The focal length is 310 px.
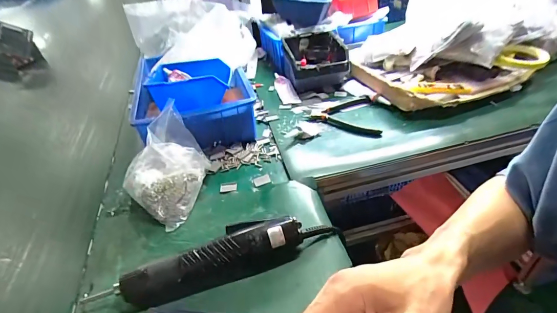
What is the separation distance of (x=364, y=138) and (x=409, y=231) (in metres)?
0.71

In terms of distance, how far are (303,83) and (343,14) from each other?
20.8 cm

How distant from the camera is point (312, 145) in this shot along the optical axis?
525 millimetres

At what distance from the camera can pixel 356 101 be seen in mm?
613

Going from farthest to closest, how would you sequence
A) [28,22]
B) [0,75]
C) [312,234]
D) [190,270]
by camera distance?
[28,22] → [0,75] → [312,234] → [190,270]

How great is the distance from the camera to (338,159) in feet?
1.66

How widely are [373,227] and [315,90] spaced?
63.7 cm

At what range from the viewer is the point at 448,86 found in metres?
0.57

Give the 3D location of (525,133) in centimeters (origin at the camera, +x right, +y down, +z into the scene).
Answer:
(39.4, -3.6, 50.1)

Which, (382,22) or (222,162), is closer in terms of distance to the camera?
(222,162)

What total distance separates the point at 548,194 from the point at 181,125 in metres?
0.45

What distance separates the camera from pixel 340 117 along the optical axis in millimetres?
581

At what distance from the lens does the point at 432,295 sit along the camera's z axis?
0.21m

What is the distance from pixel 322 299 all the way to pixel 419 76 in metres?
0.52

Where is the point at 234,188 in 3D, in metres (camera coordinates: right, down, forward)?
(-0.065, 0.047, 0.464)

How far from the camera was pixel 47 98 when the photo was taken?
77.3cm

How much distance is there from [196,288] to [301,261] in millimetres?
119

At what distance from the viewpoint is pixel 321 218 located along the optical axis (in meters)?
0.43

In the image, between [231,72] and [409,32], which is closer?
[231,72]

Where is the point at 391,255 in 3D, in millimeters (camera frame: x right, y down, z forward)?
(362, 318, 1009)

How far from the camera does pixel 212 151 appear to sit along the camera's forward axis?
52.6 cm

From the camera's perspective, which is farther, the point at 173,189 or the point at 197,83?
the point at 197,83

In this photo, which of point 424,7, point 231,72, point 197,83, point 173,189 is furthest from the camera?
point 424,7
